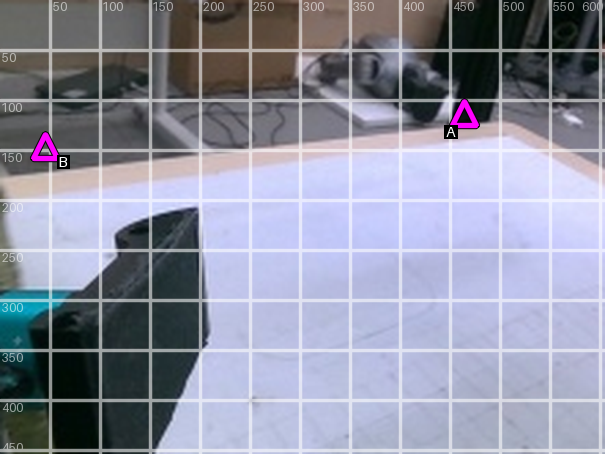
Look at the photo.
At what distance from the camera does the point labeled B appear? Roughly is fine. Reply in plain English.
Relative to the camera, the point labeled B sits at a depth of 1910mm.
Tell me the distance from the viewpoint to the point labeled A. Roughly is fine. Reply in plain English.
The distance between the camera and the point labeled A comes out to 1602mm.
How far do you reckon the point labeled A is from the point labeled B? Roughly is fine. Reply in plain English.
The segment joining the point labeled A and the point labeled B has a length of 1279mm.
